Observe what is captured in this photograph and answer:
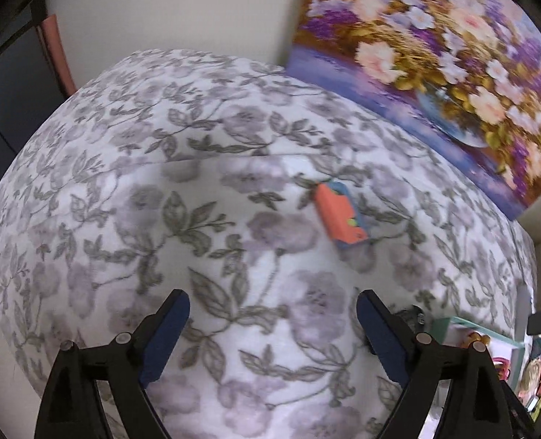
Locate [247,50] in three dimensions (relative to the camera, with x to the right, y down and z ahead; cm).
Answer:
(-4.9, -37.1, 38.6)

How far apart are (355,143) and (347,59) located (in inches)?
6.41

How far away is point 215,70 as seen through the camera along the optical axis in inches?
14.16

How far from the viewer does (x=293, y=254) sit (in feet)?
0.701

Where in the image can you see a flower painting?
(435, 67)

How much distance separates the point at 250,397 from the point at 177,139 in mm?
307

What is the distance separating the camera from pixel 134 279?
0.610 feet

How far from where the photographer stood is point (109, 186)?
225 millimetres

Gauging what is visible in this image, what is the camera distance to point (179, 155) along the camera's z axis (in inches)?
10.09

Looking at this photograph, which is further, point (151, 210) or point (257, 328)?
point (151, 210)

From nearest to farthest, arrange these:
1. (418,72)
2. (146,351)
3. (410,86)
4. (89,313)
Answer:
(146,351)
(89,313)
(418,72)
(410,86)

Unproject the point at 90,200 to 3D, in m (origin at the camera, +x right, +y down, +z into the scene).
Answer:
(-0.228, -0.028, 0.216)

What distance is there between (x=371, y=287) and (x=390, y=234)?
0.225ft

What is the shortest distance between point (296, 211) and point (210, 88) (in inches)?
10.59

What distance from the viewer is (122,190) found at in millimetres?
226

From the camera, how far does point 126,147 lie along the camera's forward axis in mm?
258

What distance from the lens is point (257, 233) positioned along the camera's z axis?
22.0 cm

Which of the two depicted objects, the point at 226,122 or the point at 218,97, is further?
the point at 218,97
